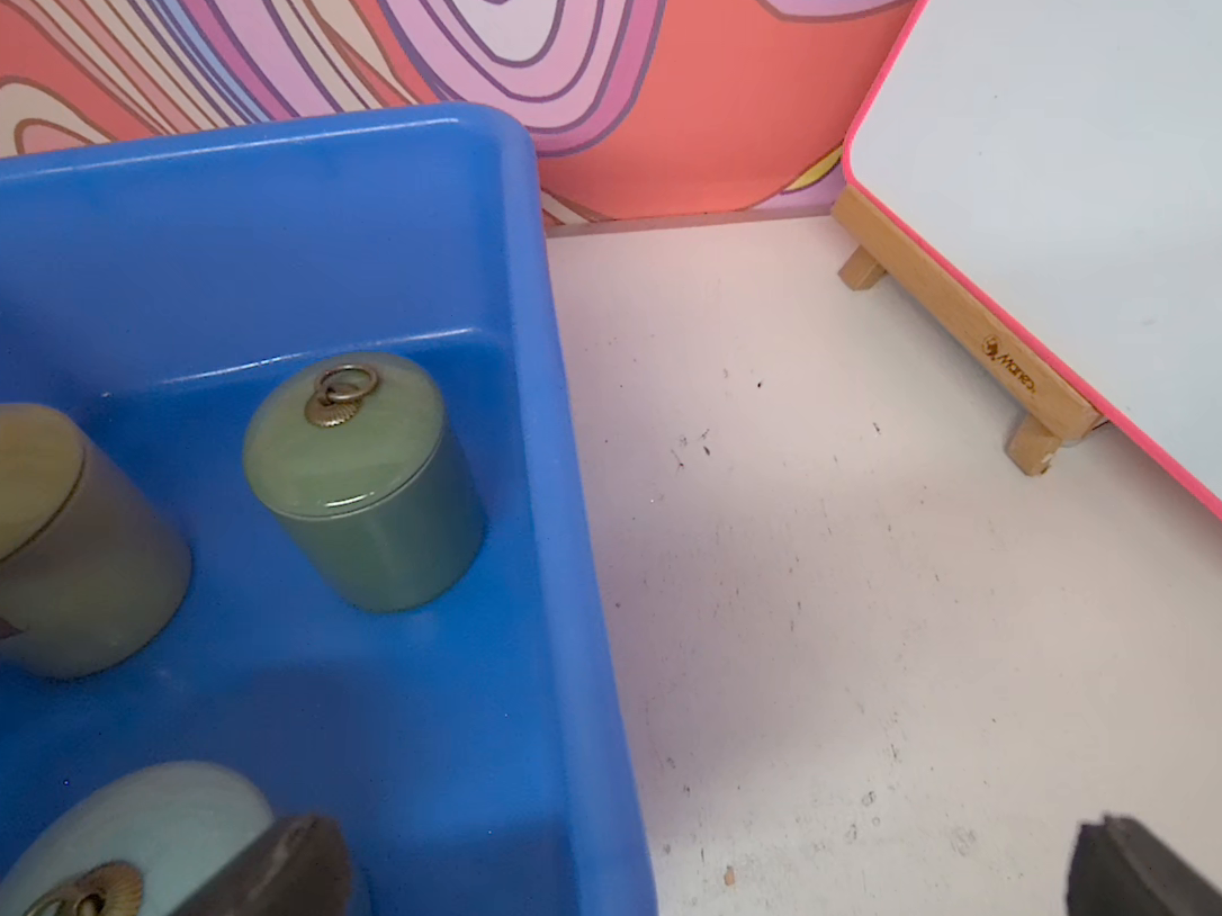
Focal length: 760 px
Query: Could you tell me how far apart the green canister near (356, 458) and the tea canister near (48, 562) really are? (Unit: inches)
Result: ~5.0in
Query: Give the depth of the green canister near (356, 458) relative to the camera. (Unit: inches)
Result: ~11.8in
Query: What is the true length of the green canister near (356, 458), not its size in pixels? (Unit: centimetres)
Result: ~11.0cm
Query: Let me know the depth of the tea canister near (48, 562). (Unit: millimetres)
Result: ~298mm
